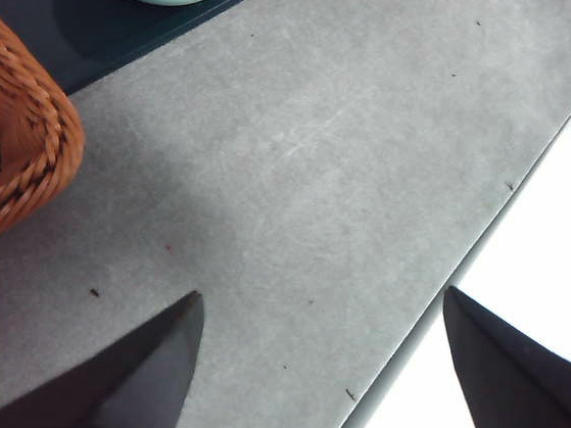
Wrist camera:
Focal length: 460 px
Q: need to line the fingers up with the wicker basket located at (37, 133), which way, left or right? Use a full sentence.
A: For alignment with the wicker basket, the direction of travel is left.
Q: What depth does the camera see the wicker basket at in cm? Use a full sentence.
A: The wicker basket sits 20.2 cm from the camera.
Q: For the tool to point directly at the wicker basket, does it move up or down in the camera picture? Use a full sentence.
A: Pointing the TCP at the wicker basket means moving it in the image up.
